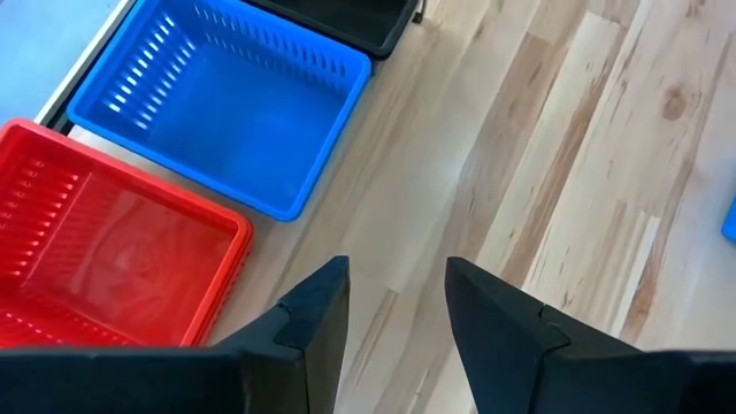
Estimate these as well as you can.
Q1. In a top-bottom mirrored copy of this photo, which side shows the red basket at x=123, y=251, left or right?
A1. left

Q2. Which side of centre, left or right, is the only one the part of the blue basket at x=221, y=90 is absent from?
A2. right

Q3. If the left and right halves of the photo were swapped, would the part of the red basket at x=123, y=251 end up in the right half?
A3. yes

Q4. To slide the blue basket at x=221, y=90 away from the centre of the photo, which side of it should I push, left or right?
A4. right

